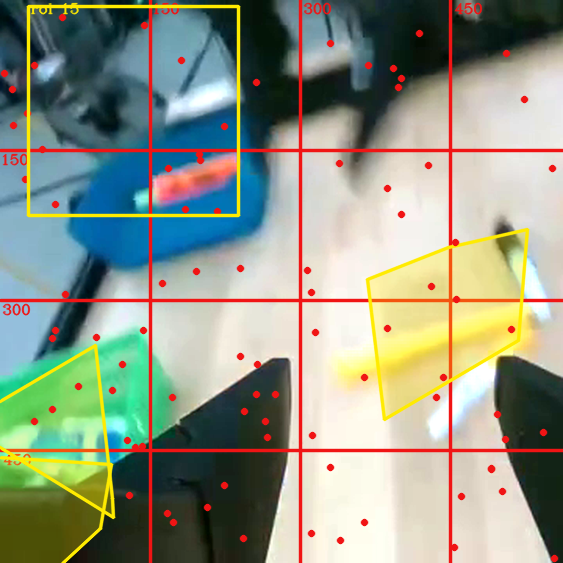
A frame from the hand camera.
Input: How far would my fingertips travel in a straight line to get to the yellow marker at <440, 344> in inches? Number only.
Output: 8.9
